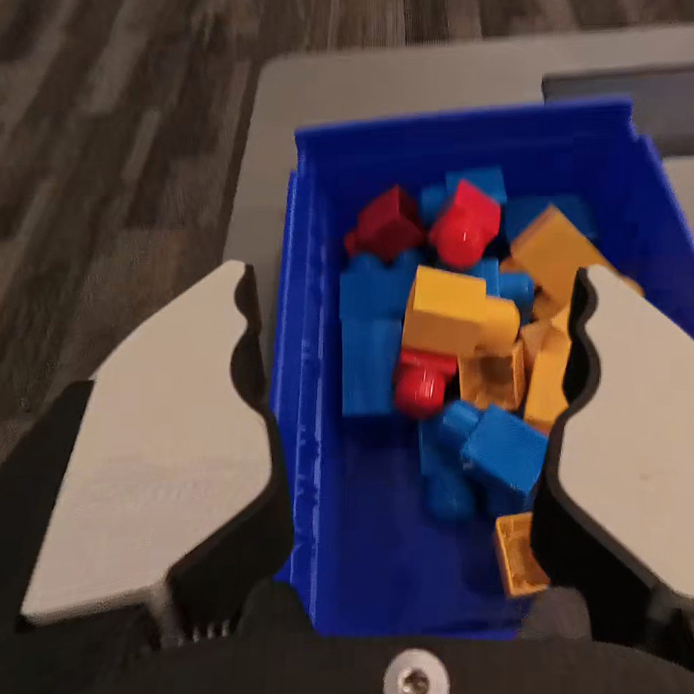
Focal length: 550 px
[request] does the camera sit more than 0.7 meters from the spot at 350,544
Reply YES or NO.
[reply] NO
[request] How far are the spot at 206,49 and the spot at 49,395 from each other?
[reply] 1.242 meters
[request] The spot at 103,521 and the spot at 676,205: how much farther off is the second one?
[reply] 0.193 meters
[request] 1.1 meters — is the spot at 206,49 closer than that to the camera? Reply YES or NO.
[reply] NO
[request] Camera distance of the spot at 534,229?
[reply] 0.327 meters
[request] Distance from camera to the spot at 49,395 minus distance to the spot at 253,188: what is it?
[reply] 0.837 meters
[request] Estimate, in the real 3D scene, the distance from the spot at 253,188 to the spot at 103,521.
[reply] 0.428 meters
